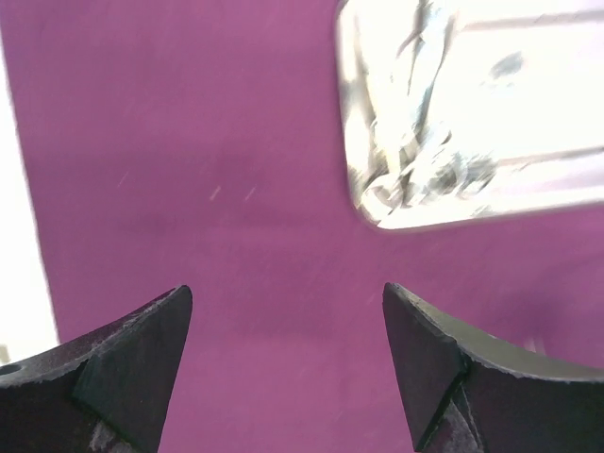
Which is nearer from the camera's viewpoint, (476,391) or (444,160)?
(476,391)

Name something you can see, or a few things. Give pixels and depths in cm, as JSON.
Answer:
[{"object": "tray", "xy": [547, 94], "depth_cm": 25.3}]

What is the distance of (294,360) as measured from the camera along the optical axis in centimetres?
27.1

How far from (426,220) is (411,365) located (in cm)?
16.2

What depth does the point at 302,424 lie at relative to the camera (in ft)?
0.92

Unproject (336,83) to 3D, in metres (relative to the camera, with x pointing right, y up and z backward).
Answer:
(0.018, 0.095, -0.240)

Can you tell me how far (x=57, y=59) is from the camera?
0.22 metres

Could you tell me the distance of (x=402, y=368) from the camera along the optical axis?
122 millimetres

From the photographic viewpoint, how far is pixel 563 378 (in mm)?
52

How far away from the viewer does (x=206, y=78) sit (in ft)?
0.76

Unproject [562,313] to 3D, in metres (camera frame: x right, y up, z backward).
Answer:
(0.200, -0.066, -0.285)

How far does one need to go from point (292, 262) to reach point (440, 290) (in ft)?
0.37

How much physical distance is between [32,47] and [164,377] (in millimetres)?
224

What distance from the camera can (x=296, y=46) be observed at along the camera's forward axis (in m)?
0.23

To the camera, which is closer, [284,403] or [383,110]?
[383,110]

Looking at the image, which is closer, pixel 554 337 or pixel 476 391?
pixel 476 391

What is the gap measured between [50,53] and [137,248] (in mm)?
130

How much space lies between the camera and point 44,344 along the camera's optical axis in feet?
0.83
